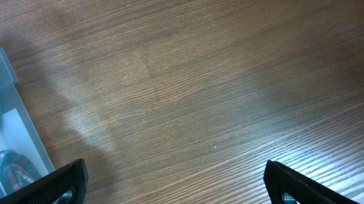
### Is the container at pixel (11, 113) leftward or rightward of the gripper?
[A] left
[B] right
A

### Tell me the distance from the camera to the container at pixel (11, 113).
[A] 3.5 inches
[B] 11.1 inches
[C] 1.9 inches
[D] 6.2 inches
B

